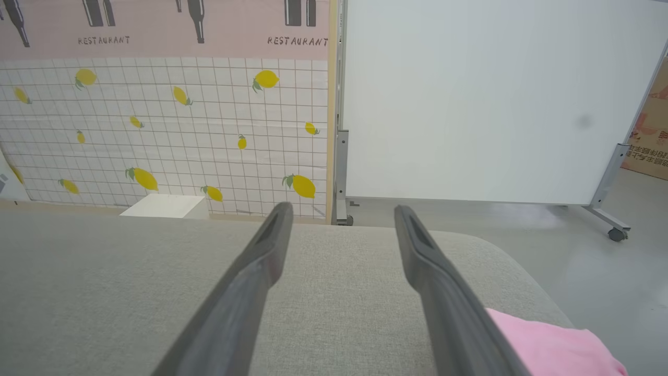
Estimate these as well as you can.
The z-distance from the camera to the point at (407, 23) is 82.2 centimeters.
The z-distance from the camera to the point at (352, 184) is 108.0 centimeters.
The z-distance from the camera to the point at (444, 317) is 6.6 centimeters.
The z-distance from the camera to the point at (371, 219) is 109.9 centimeters.
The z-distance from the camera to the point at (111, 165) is 92.6 centimeters.
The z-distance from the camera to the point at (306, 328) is 25.4 centimeters.
